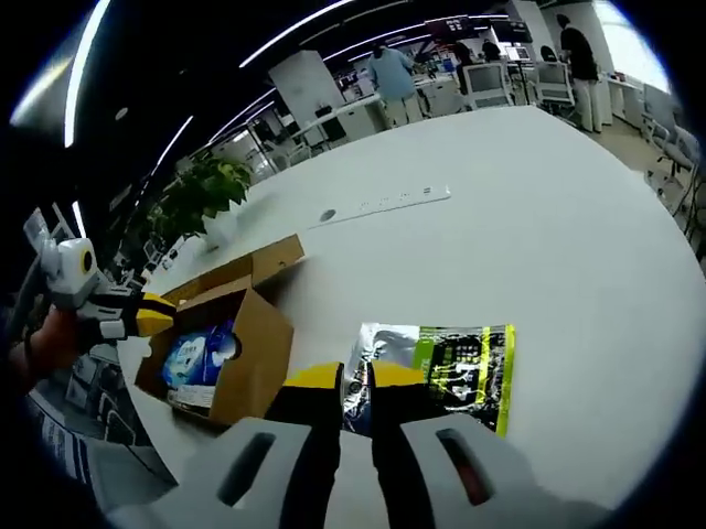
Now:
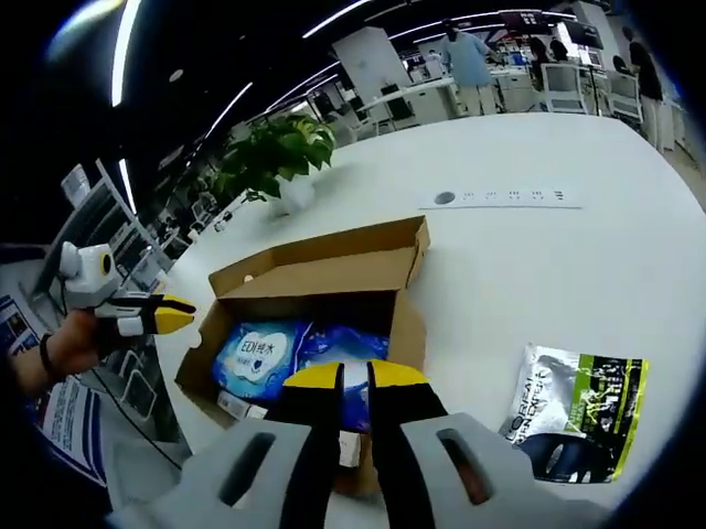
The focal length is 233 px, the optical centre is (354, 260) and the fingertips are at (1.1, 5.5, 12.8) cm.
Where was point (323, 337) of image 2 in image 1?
[223, 333]
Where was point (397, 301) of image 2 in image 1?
[245, 298]
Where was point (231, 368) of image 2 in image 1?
[173, 370]
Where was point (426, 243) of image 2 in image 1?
[297, 254]
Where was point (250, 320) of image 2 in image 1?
[184, 332]
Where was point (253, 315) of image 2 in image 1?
[185, 329]
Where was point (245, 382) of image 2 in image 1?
[182, 378]
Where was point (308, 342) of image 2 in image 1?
[215, 338]
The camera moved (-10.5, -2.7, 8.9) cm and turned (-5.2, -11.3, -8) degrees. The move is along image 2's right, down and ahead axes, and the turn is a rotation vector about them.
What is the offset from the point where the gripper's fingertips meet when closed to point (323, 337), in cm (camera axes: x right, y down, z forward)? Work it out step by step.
Same point in image 1: (223, 333)
Lens distortion: too large to triangulate
Depth by eye ~ 21.9 cm
Right of the camera ~ -3.0 cm
Down from the camera ~ 7.6 cm
Offset = (right, down, depth) - fingertips = (-3.0, 7.6, 21.9) - (1.1, 5.5, 12.8) = (-4.1, 2.1, 9.1) cm
Between the fingers? no
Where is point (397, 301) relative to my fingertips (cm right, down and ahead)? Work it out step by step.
Same point in image 1: (245, 298)
Lens distortion: too large to triangulate
Depth by eye ~ 16.6 cm
Right of the camera ~ 3.2 cm
Down from the camera ~ 3.0 cm
Offset = (right, down, depth) - fingertips = (3.2, 3.0, 16.6) - (1.1, 5.5, 12.8) = (2.1, -2.5, 3.8) cm
Between the fingers? no
